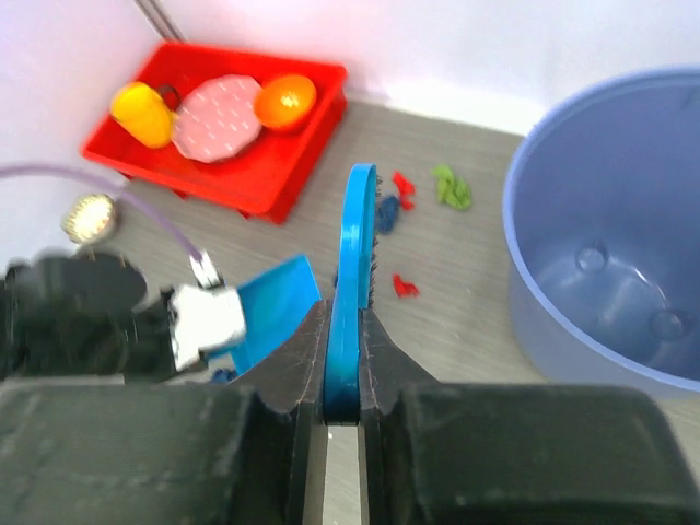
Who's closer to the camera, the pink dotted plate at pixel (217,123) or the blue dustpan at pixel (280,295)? the blue dustpan
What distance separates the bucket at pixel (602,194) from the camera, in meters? 0.460 meters, roughly.
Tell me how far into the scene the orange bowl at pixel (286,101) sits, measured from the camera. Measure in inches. 29.3 inches, roughly.
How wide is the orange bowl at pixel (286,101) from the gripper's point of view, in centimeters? Approximately 11.0 centimeters.
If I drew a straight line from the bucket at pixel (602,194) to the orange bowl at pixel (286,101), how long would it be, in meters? Looks like 0.522 meters.
